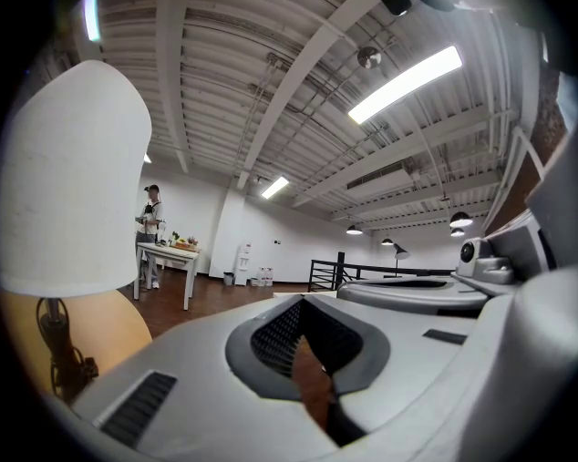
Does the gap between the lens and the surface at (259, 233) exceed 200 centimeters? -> yep
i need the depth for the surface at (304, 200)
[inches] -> 156.7
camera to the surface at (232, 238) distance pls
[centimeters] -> 350.2
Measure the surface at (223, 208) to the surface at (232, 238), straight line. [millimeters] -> 823
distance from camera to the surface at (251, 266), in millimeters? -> 3742
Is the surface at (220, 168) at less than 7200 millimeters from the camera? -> yep
